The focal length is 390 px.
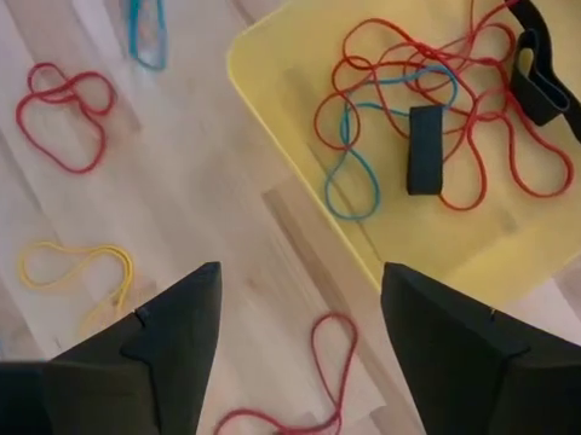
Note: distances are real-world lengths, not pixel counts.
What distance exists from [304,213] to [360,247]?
4.2 cm

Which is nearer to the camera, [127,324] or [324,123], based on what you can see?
[127,324]

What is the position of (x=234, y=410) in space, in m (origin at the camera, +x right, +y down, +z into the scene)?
(-0.036, 0.124, 0.251)

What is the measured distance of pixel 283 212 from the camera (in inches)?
10.25

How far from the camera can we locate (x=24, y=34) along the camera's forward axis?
0.882ft

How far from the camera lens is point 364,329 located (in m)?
0.26

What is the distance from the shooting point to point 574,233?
0.852 feet

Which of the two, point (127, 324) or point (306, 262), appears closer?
point (127, 324)

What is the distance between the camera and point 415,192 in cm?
24.9

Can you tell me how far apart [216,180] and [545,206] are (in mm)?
214

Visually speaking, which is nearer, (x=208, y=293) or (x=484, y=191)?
(x=208, y=293)

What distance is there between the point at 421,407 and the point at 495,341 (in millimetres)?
30

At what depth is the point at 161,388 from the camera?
6.2cm

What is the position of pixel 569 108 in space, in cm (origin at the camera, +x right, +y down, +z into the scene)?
(17.6, -6.9, 25.5)

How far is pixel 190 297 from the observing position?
0.08 m

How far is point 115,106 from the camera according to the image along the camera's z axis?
0.870 feet

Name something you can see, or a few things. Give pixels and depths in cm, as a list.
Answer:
- wooden desk (213, 169): 26.2 cm

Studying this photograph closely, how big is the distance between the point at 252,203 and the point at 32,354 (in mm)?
178
